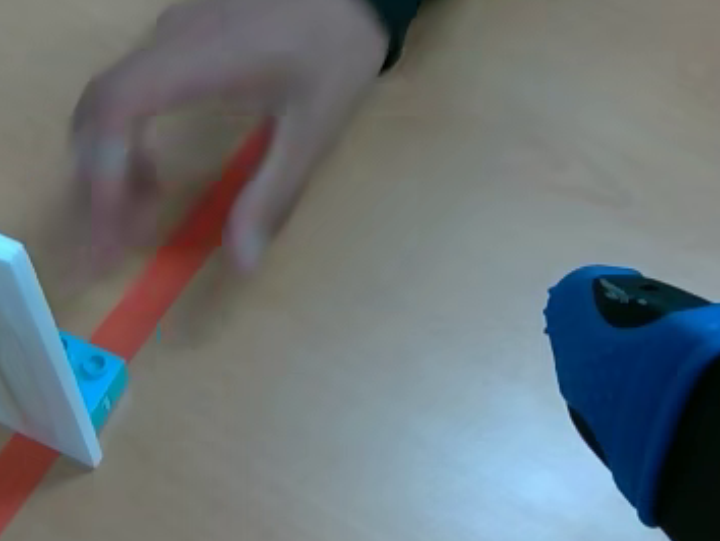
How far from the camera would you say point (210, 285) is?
343mm

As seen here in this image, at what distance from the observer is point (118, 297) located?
1.096 feet

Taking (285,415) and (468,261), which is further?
(468,261)

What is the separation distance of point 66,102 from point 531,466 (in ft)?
0.892

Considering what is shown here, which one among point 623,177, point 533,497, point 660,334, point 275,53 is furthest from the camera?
point 623,177

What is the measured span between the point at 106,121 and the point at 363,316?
0.448 feet

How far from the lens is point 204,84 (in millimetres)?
284

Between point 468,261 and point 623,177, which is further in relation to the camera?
point 623,177

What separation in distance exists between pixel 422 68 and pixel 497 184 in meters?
0.078

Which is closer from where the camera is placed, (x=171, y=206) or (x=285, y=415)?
(x=285, y=415)

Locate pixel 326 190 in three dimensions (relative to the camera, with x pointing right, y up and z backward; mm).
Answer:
(-16, 38, -375)

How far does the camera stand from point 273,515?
0.300 metres

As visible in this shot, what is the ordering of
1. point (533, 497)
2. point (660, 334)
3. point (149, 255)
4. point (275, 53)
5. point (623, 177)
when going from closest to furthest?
1. point (660, 334)
2. point (275, 53)
3. point (533, 497)
4. point (149, 255)
5. point (623, 177)

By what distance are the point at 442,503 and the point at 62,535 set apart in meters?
0.144

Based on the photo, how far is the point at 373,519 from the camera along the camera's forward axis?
0.305m

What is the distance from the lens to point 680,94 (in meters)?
0.434

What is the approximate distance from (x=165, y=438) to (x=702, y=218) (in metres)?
0.273

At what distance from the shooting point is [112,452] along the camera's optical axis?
302mm

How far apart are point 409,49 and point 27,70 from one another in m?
0.197

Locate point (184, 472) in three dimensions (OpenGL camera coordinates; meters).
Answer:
(-0.068, -0.078, -0.303)

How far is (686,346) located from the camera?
88 millimetres

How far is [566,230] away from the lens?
0.382m

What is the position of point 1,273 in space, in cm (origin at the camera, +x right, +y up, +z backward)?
(-8.8, -0.1, -18.8)
